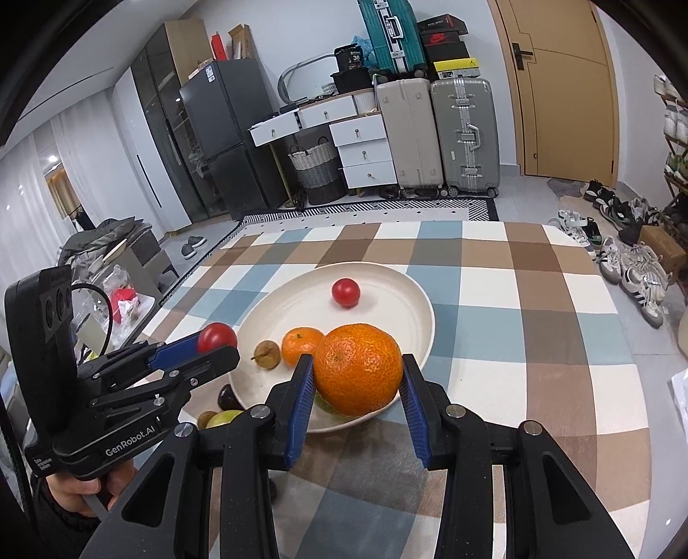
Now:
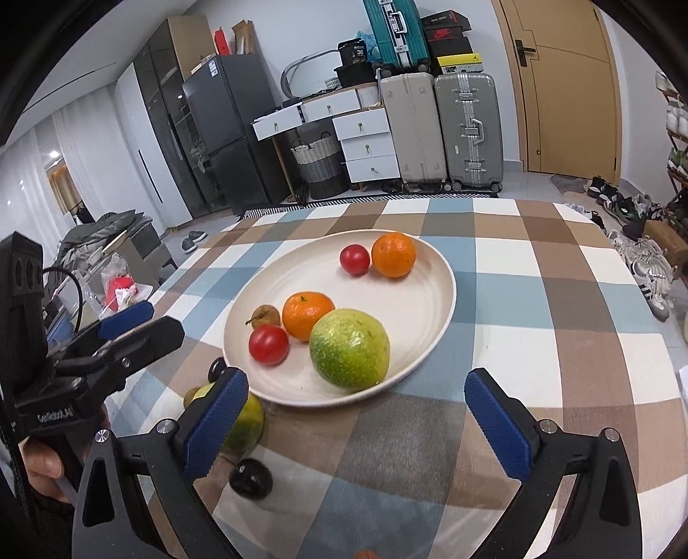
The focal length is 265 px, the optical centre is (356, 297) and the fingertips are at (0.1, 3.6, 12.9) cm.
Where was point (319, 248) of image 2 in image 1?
[314, 279]
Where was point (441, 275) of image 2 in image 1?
[423, 310]
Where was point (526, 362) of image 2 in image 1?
[495, 394]
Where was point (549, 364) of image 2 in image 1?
[517, 396]
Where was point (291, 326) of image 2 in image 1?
[289, 359]
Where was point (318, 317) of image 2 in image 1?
[313, 351]
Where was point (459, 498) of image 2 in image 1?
[427, 508]
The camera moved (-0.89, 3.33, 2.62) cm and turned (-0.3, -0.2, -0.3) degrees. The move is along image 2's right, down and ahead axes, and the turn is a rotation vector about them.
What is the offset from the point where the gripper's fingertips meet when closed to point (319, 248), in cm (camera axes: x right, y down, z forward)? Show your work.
Match in image 1: (314, 279)
Lens distortion: small
Corrected for the turn = (314, 279) rotated by (0.3, 0.2, 0.3) degrees = (315, 277)
Shift in y = 277 - 248 = 29 px
Pixels from centre = 277 - 297 = -20 px
Depth = (focal length * move down - pixels from centre * move ahead) / shift = (265 * 3.33 - (-20) * 2.62) / 29 = (882.45 - (-52.4)) / 29 = 934.85 / 29 = 32.2 cm
Right of the camera = (x - centre x) * depth / focal length = (319 - 356) * 32.2 / 265 = -4.5 cm
Down from the camera = (y - centre y) * depth / focal length = (248 - 297) * 32.2 / 265 = -6.0 cm
Offset = (right, down, depth) - fingertips = (-4.5, -6.0, 32.2) - (0.1, 3.6, 12.9) = (-4.6, -9.6, 19.3) cm
Between the fingers? no
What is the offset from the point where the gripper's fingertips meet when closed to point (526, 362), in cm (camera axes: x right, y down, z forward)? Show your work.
Match in image 1: (495, 394)
Lens distortion: too large to triangulate
Depth by eye: about 16.4 cm
Right of the camera: about 12.7 cm
Down from the camera: about 4.9 cm
Offset = (right, down, depth) - fingertips = (12.7, 4.9, 16.4) - (0.1, 3.6, 12.9) = (12.6, 1.3, 3.5) cm
Between the fingers? no
